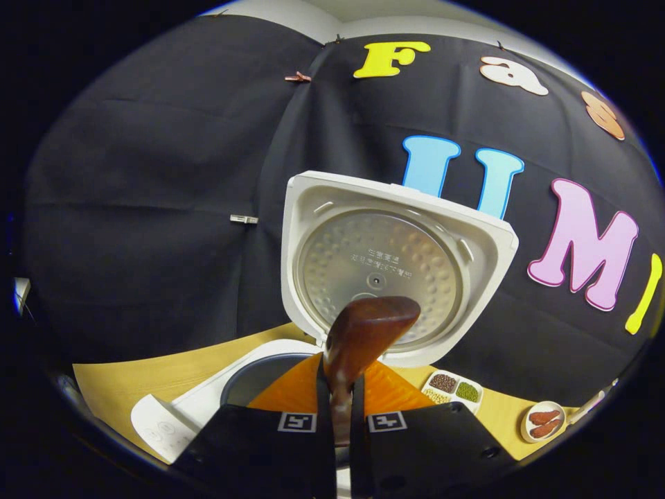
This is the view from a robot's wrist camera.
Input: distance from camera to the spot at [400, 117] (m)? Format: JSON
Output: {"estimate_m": 0.499}
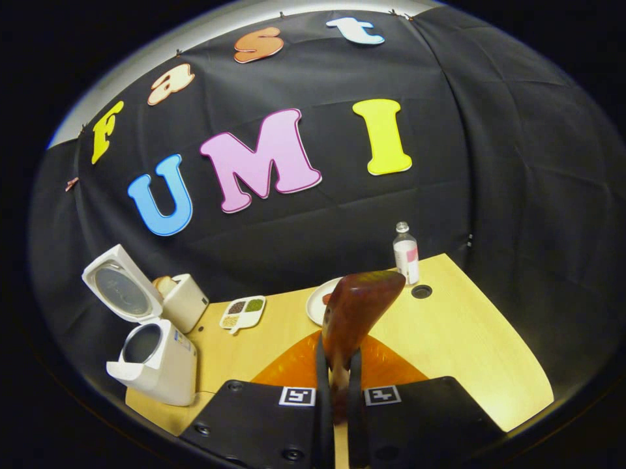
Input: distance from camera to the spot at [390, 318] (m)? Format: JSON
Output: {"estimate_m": 0.430}
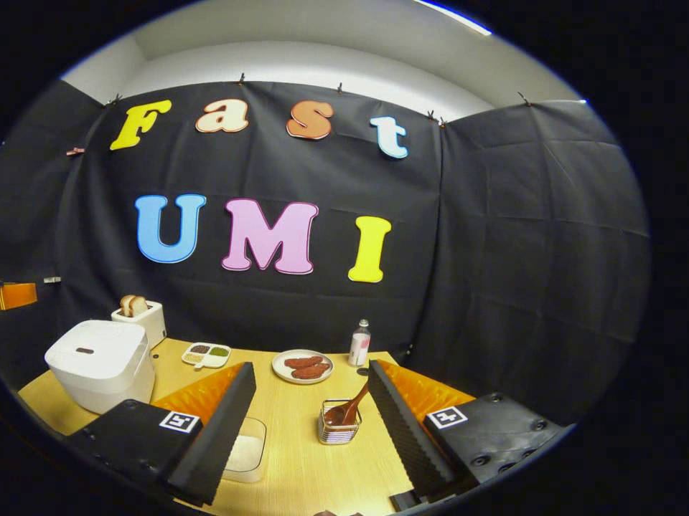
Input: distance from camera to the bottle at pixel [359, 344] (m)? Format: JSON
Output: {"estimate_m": 0.713}
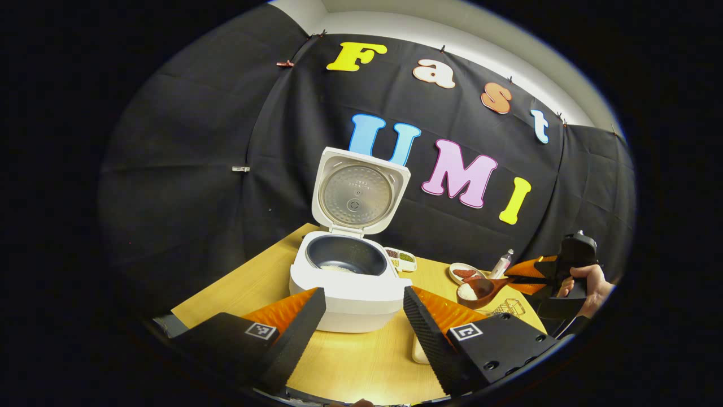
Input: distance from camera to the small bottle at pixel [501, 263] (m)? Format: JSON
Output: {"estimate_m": 0.664}
